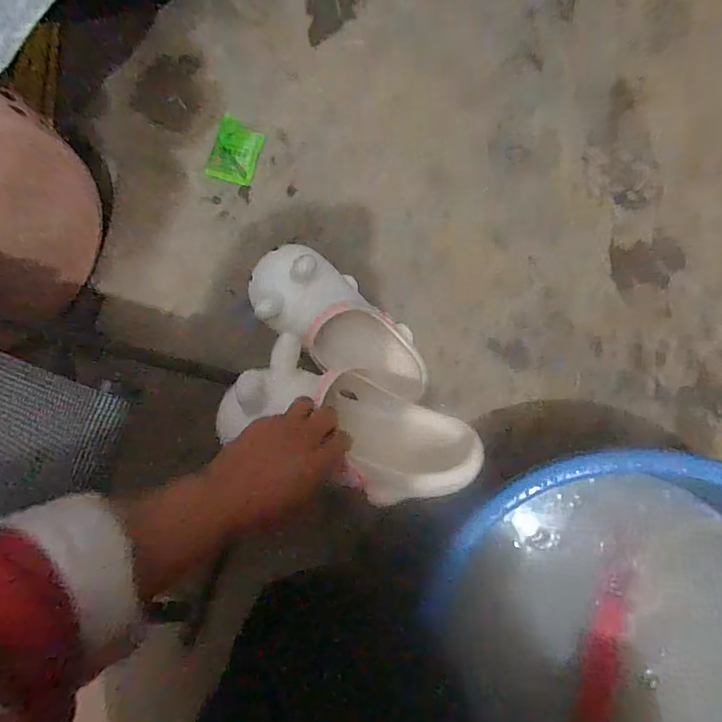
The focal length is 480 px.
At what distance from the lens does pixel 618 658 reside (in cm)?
47.0

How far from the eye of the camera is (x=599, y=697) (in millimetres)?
463

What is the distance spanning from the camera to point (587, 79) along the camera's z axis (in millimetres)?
520

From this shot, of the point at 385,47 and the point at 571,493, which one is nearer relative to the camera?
the point at 571,493

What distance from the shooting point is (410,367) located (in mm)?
525

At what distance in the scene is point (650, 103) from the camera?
515 mm

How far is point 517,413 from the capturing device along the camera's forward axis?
511 millimetres

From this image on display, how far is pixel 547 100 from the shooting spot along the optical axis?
525mm

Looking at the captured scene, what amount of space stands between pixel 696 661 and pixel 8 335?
0.736 meters

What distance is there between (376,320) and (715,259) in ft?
1.211

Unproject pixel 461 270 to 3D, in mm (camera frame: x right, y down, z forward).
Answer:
(116, -104, 549)

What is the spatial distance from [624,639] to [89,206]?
0.725m

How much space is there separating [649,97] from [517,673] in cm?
60.8

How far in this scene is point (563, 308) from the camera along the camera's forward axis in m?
0.529

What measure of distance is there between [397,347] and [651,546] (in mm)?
323

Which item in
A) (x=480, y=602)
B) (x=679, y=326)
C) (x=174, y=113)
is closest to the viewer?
(x=480, y=602)

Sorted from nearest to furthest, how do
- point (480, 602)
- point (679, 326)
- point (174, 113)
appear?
point (480, 602) → point (679, 326) → point (174, 113)

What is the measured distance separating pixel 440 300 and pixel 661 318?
0.235 m

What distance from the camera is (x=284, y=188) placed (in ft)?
1.868

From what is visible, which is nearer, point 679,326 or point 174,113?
point 679,326

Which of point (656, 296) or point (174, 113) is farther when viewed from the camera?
point (174, 113)

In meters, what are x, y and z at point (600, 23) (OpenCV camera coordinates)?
(0.258, -0.364, 0.516)

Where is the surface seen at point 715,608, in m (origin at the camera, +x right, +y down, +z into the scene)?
(0.342, 0.239, 0.461)
